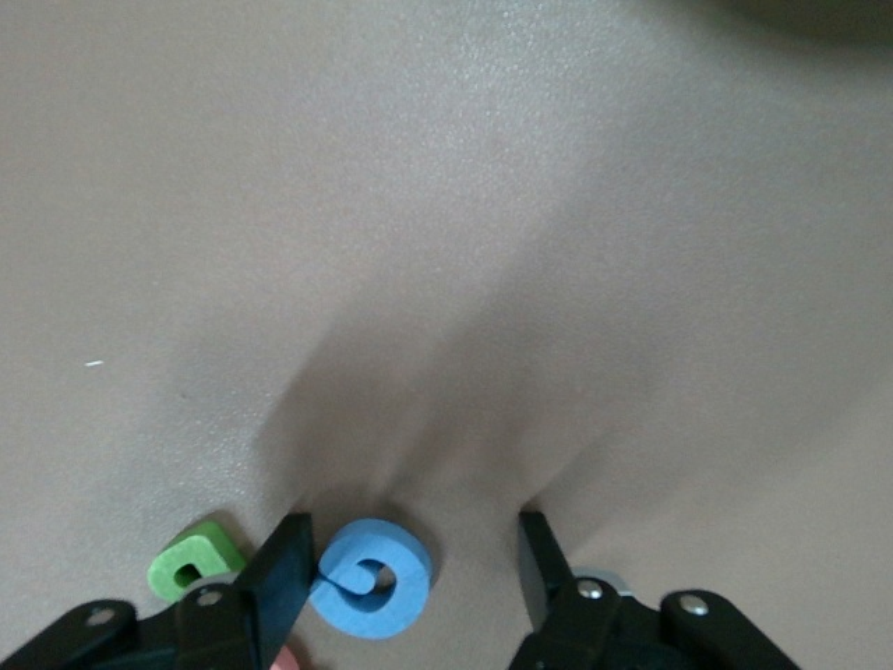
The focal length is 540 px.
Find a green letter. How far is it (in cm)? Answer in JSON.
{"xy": [196, 560], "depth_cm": 14.4}
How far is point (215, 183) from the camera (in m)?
0.138
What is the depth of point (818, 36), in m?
0.129
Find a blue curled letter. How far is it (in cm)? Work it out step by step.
Location: (369, 574)
Edges: (343, 631), (402, 530)
Size in pixels = sqrt((402 - 343)**2 + (631 - 530)**2) = 117 px
Physical size ~ 3.3 cm
Depth = focal length * physical size / size in pixels = 540 * 3.3 / 117 = 15.2 cm
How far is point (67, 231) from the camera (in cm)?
14.0
